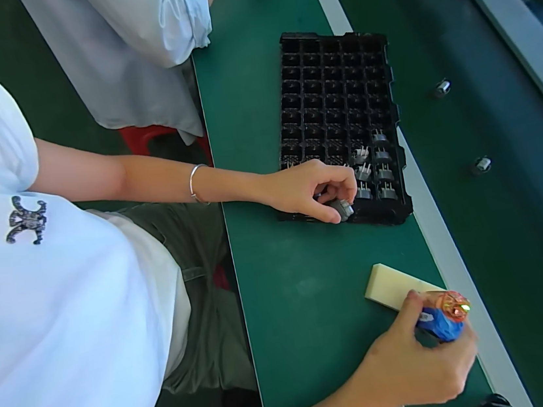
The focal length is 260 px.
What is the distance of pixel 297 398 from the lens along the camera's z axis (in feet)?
1.046

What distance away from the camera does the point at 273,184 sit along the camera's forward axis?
13.91 inches

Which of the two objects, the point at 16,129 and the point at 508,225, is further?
the point at 508,225

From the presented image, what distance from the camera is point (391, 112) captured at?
0.434 meters

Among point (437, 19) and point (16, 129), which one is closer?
point (16, 129)

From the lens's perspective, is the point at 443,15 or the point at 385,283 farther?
the point at 443,15

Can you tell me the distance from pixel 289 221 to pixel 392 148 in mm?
207

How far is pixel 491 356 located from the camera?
0.363 meters

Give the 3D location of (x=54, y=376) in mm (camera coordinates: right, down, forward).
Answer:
(-150, 119, 178)

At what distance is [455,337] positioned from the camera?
265 mm

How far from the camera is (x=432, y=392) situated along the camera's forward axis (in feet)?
0.866

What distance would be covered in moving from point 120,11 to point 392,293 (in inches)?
23.08

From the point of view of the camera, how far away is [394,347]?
0.936 feet

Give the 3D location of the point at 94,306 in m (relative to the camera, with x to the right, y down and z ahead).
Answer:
(-0.151, 0.088, 0.220)

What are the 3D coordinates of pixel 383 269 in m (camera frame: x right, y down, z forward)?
(0.159, 0.094, 0.365)

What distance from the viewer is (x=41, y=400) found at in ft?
0.550

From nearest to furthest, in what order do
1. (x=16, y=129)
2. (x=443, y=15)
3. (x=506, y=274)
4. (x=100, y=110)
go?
1. (x=16, y=129)
2. (x=506, y=274)
3. (x=100, y=110)
4. (x=443, y=15)

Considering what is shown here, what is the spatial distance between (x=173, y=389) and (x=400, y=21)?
1.487 m

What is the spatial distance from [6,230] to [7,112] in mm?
119

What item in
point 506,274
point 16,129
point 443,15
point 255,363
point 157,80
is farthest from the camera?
point 443,15

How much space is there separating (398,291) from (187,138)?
680mm

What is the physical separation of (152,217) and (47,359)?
340 mm

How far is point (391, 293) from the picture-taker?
353mm
